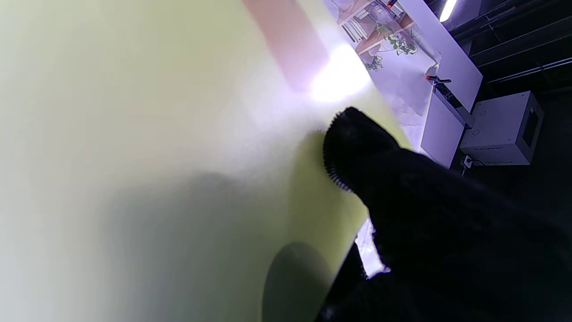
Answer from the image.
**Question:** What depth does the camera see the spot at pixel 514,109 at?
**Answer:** 1812 millimetres

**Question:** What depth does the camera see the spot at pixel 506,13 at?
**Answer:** 2260 millimetres

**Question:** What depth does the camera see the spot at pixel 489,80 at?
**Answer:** 2232 millimetres

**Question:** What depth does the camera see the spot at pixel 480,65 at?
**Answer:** 2239 millimetres

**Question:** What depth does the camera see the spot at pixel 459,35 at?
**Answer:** 2848 millimetres

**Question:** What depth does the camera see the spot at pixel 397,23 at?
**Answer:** 1085 millimetres

